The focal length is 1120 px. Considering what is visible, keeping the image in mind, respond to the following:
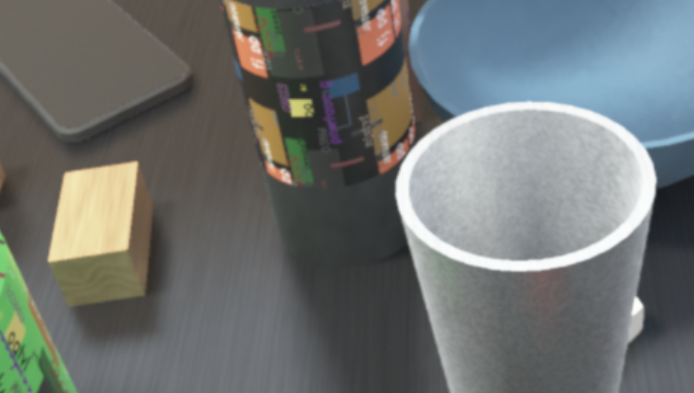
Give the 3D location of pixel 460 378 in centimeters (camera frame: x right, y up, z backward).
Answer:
(3.2, -5.1, -31.3)

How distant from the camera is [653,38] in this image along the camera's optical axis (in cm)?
48.4

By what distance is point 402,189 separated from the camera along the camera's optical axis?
0.292 m

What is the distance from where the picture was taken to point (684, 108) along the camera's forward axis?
18.25 inches

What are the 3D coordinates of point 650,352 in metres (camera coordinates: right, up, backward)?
(0.103, -0.053, -0.376)

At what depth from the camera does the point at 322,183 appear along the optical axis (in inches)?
15.81

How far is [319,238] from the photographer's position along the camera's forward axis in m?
0.421

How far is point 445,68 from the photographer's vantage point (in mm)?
464

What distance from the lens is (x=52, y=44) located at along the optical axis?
567 mm

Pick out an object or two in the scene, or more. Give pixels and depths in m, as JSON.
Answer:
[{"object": "bowl", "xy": [617, 41], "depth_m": 0.491}, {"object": "cup", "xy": [537, 316], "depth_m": 0.276}, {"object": "block", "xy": [102, 235], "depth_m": 0.425}, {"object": "phone", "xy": [76, 56], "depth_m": 0.555}]

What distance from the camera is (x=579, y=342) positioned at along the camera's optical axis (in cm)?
28.7
